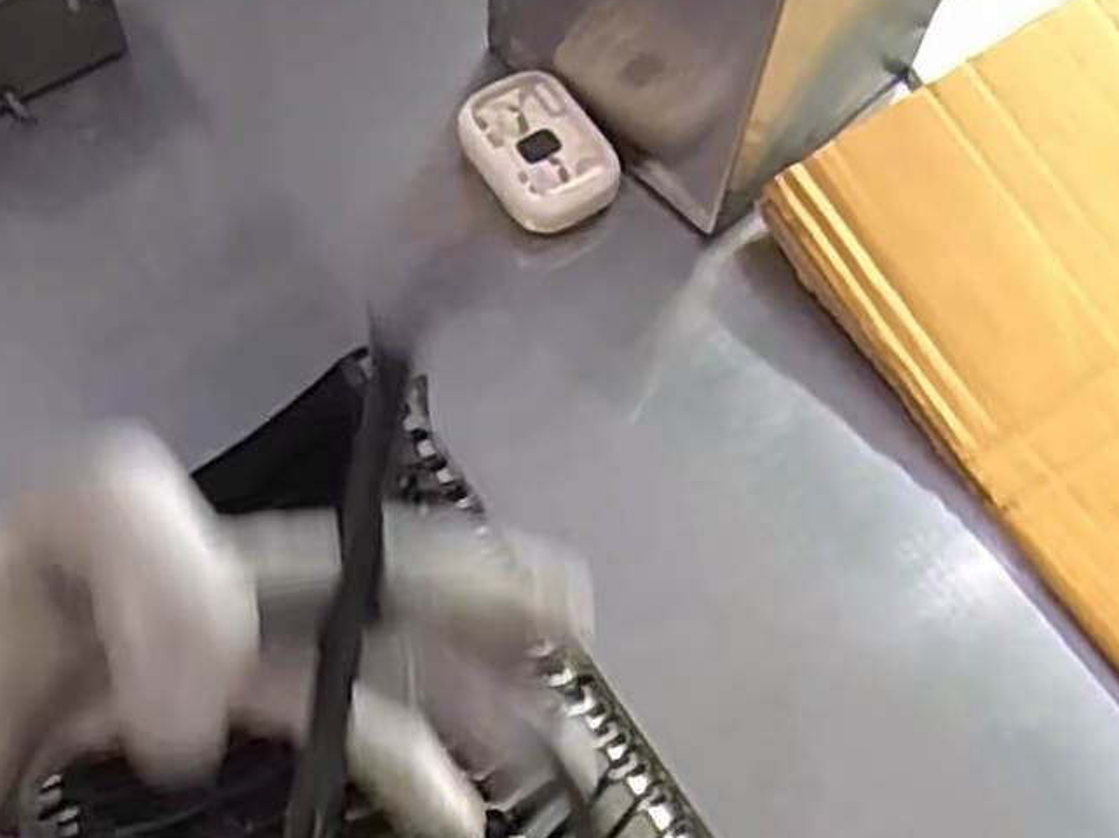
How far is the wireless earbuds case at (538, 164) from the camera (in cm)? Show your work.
Endpoints: (488, 83), (587, 222)
Physical size ≈ 7.8 cm
Size in the image = √((587 - 488)² + (222 - 83)²) = 171 px
Focal length ≈ 1300 px
Depth = focal length · physical size / size in the image = 1300 · 7.8 / 171 = 59.3 cm
